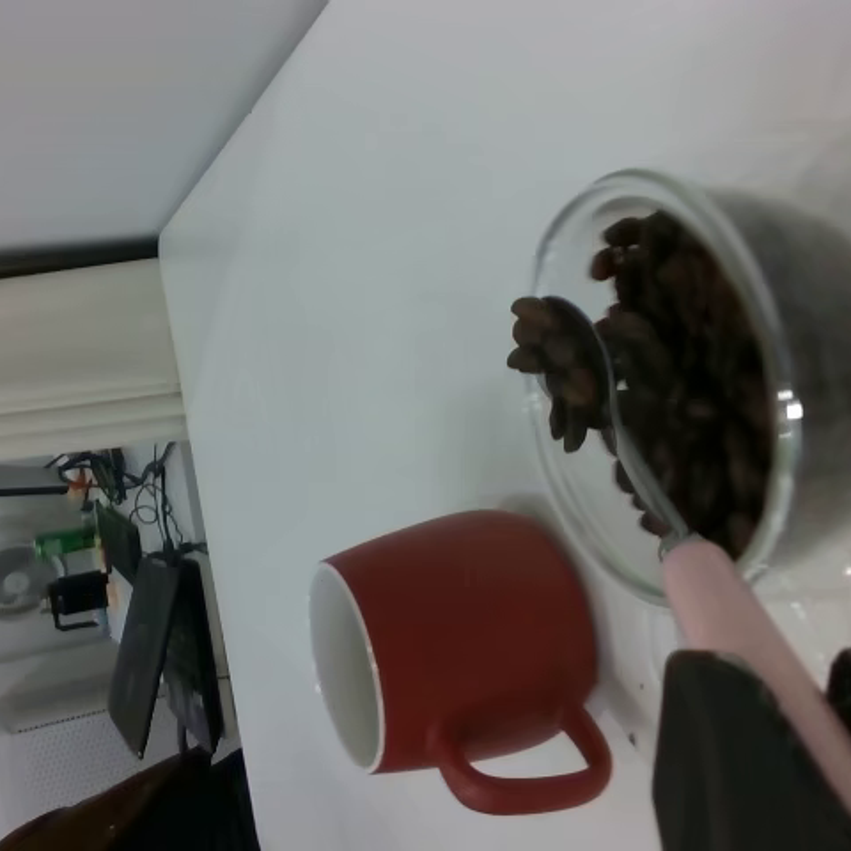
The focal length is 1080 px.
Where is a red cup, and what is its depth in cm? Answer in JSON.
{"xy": [454, 628], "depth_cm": 37.0}
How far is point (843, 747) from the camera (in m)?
0.115
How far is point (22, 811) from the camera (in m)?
2.942
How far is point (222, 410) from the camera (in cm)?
87.1
